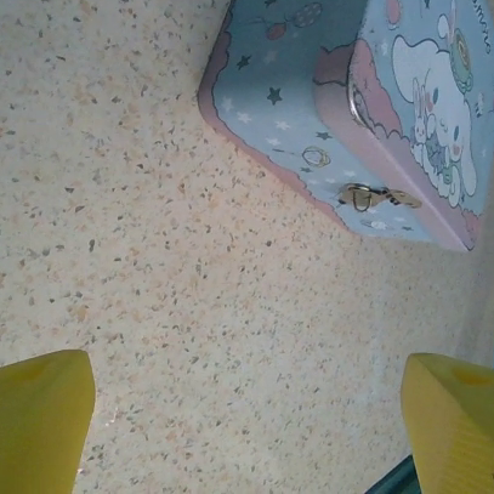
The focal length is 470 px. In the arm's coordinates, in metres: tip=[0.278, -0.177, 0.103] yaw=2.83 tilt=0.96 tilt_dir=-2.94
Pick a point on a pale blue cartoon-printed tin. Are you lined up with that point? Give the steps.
Pale blue cartoon-printed tin: at (355, 72)
Where the gripper would land if lowered straight down: (26, 296)
Error right in the image ~ 0.075 m
Error up in the image ~ 0.075 m
Image right, in the arm's axes = (cos(yaw), sin(yaw)) = (cos(2.83), sin(2.83)) = (-0.952, 0.307)
Image up, in the arm's axes = (-sin(yaw), cos(yaw)) = (-0.307, -0.952)
Move = error right * image right + error up * image up = 0.075 * (-0.952, 0.307) + 0.075 * (-0.307, -0.952) = (-0.094, -0.048) m
Goal = tip + move = (0.278, -0.177) + (-0.094, -0.048) = (0.184, -0.225) m
Distance to move = sqrt((-0.094)**2 + (-0.048)**2) = 0.106 m
Lined up (within 0.02 m)? 0.106 >= 0.02, so no
